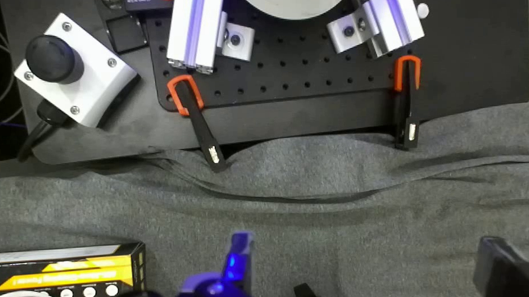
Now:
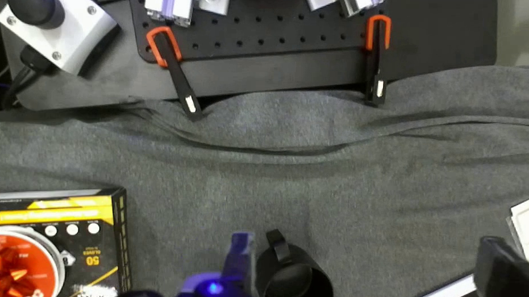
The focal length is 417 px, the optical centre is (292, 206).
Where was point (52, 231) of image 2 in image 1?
[68, 295]
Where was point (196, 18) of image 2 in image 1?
[218, 64]
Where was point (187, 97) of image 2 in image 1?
[210, 147]
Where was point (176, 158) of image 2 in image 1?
[198, 210]
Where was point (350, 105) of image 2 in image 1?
[380, 149]
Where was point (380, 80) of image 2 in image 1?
[413, 123]
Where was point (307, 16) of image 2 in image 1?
[333, 59]
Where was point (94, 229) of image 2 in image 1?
[112, 291]
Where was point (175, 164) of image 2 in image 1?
[197, 215]
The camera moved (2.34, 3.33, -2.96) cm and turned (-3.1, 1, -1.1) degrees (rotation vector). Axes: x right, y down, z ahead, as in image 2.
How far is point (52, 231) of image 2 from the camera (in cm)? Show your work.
Match in image 1: (68, 295)
Lens distortion: small
Corrected for the turn = (68, 295) rotated by (3.1, -1, 1.1) degrees = (59, 268)
Parallax in y = 268 - 231 = 37 px
Pixels from centre = 268 - 206 = 62 px
Depth = (focal length · move down - pixels from centre · move ahead) / parallax = (417 · 3.33 - 62 · (-2.96)) / 37 = (1388.61 - (-183.52)) / 37 = 1572.13 / 37 = 42.5 cm
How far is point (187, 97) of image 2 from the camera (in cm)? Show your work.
Match in image 1: (210, 147)
Lens distortion: small
Corrected for the turn = (210, 147) rotated by (3.1, -1, 1.1) degrees = (203, 122)
Parallax in y = 122 - 97 = 25 px
Pixels from centre = 122 - 206 = -84 px
Depth = (focal length · move down - pixels from centre · move ahead) / parallax = (417 · 3.33 - (-84) · (-2.96)) / 25 = (1388.61 - 248.64) / 25 = 1139.97 / 25 = 45.6 cm
